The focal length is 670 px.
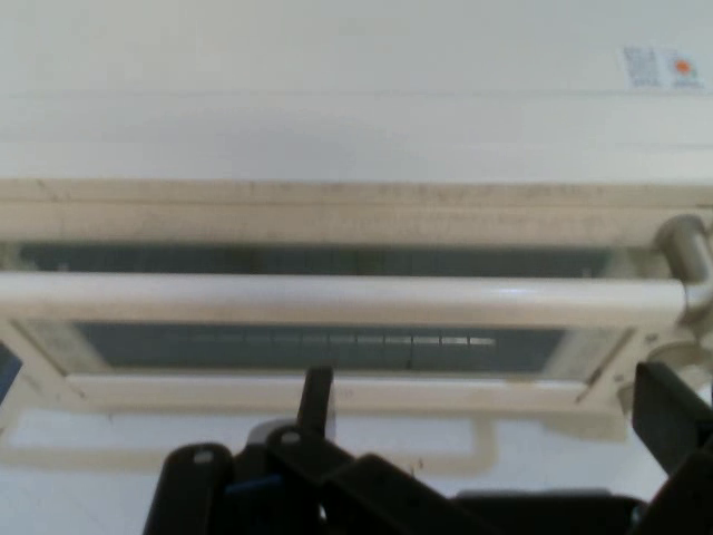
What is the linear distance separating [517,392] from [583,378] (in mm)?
50

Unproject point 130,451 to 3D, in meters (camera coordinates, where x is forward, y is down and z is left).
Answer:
(0.571, 0.156, 0.190)

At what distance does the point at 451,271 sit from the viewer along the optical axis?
367 mm

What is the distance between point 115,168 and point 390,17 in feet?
0.545

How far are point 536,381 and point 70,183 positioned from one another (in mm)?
357

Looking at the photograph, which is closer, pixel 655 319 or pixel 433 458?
pixel 655 319

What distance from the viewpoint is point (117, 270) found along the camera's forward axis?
36.7cm

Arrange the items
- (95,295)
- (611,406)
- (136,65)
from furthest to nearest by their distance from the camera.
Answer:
(611,406) → (136,65) → (95,295)

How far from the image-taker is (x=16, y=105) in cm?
33.5

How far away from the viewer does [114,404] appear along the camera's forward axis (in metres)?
0.568

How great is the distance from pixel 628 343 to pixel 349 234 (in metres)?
0.221

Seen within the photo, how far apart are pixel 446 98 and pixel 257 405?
324 millimetres

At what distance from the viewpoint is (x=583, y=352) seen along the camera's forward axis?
1.548 ft

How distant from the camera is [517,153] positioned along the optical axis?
31.9 centimetres

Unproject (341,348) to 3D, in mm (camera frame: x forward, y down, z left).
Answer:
(498, 61, 12)

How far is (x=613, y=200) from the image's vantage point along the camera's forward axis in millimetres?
320

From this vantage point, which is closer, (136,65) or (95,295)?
(95,295)

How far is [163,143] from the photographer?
1.059 ft

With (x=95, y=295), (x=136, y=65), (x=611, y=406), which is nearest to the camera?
(x=95, y=295)

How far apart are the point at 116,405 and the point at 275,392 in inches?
5.61

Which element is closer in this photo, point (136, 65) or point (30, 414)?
point (136, 65)

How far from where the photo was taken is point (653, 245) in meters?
0.346

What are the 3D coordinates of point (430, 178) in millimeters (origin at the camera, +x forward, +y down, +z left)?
(313, -41, -34)
